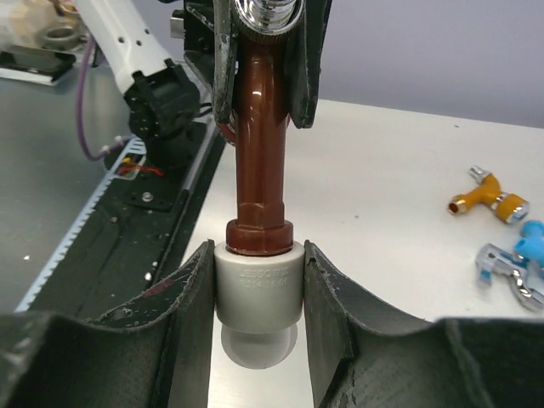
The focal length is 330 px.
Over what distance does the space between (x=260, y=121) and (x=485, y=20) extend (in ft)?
2.203

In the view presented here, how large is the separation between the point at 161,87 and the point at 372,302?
1.302 feet

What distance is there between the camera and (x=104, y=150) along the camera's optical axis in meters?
0.517

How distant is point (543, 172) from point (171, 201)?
0.607 metres

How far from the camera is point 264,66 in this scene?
116mm

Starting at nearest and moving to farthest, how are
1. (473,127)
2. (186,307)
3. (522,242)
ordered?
(186,307)
(522,242)
(473,127)

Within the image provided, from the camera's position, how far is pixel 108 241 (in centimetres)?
42.1

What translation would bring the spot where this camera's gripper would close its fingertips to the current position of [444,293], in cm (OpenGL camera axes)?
(21.4, -8.6, -25.4)

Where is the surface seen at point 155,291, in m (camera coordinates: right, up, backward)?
(-0.032, -0.023, -0.091)

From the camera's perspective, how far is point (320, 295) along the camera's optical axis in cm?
9.6

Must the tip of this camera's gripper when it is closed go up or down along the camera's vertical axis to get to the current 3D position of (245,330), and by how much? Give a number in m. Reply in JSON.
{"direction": "down", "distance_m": 0.027}

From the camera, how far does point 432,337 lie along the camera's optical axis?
0.039 meters

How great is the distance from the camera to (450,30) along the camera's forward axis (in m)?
0.604

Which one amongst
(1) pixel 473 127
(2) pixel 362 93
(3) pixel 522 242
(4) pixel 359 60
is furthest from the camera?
(2) pixel 362 93

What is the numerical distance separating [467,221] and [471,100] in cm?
35.4

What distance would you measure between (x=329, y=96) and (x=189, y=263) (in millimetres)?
692

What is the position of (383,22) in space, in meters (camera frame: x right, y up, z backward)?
(0.207, 0.341, -0.610)

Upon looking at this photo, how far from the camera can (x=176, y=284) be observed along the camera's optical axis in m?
0.095

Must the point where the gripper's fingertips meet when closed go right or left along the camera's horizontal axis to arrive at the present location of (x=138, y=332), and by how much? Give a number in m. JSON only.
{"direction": "left", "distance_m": 0.018}

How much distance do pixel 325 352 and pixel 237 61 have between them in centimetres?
9.9

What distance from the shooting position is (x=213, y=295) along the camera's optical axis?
123 mm

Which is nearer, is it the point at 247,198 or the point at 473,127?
the point at 247,198

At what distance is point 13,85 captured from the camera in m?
0.640

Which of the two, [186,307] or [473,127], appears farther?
[473,127]

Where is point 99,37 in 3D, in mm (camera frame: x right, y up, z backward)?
(-206, 201, -392)

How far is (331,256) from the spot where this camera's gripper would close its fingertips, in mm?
296

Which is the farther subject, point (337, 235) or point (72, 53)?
point (72, 53)
